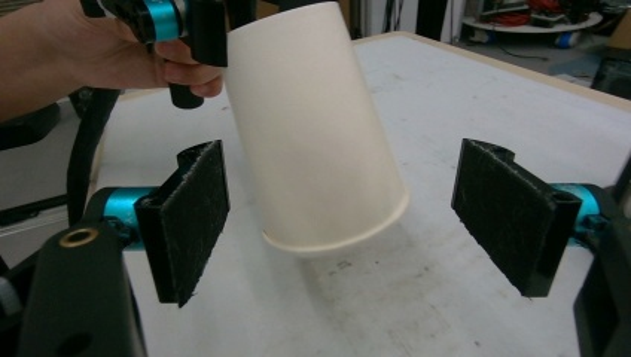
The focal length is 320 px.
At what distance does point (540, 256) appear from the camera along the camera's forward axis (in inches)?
2.78

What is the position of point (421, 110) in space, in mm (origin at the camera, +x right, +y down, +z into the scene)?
(120, -76, 364)

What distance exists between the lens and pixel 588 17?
7.871ft

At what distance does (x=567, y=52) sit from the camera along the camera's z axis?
7.545ft

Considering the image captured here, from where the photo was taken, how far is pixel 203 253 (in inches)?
3.46

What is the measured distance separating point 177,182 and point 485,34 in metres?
3.06

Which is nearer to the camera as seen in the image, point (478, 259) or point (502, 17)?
point (478, 259)

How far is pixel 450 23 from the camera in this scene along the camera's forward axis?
1.29 metres

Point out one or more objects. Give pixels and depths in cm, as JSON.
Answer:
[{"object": "cup", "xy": [313, 127], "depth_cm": 13.6}]

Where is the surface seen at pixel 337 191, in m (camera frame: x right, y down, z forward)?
(0.010, 0.006, 0.143)

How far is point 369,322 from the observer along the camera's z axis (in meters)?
0.18

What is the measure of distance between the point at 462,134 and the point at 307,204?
0.23m

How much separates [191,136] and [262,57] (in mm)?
265

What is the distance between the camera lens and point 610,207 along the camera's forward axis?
69 mm

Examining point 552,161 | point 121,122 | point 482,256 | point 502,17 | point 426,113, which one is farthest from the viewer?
point 502,17

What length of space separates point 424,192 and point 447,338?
0.12 metres

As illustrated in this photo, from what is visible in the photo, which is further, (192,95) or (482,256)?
(192,95)

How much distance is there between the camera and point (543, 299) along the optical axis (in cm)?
17.7
